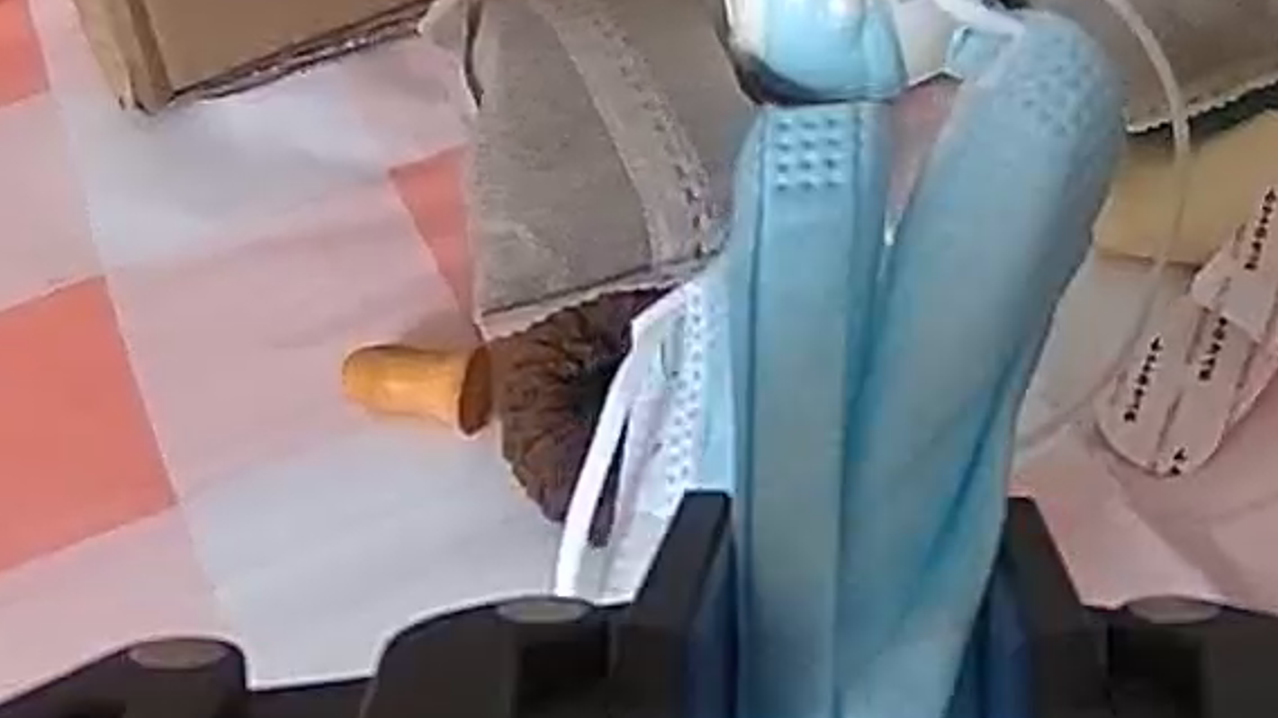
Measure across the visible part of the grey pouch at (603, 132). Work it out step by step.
Actual span ~ 4.8 cm
Edges: (466, 169), (745, 95)
Span in the image = sqrt((745 - 466)**2 + (169 - 95)**2) = 289 px
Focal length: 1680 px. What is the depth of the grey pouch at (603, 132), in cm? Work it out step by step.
Distance = focal length * actual span / span in the image = 1680 * 4.8 / 289 = 27.9 cm
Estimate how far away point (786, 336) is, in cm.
14.2
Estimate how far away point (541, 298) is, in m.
0.26
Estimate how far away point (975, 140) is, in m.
0.15
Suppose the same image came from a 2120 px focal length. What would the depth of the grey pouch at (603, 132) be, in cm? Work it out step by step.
Distance = focal length * actual span / span in the image = 2120 * 4.8 / 289 = 35.2 cm
